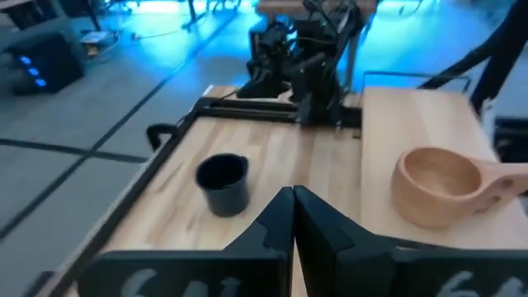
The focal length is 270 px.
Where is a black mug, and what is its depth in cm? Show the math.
Pixel: (223, 170)
Edges: (221, 154), (222, 216)
Apparent size = sqrt((222 - 221)^2 + (216 - 154)^2) = 62 px
True size ≈ 12.3 cm
Depth = focal length * true size / apparent size = 270 * 12.3 / 62 = 53.6 cm
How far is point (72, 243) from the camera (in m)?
1.478
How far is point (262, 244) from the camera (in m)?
0.060
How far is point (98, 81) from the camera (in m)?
3.060
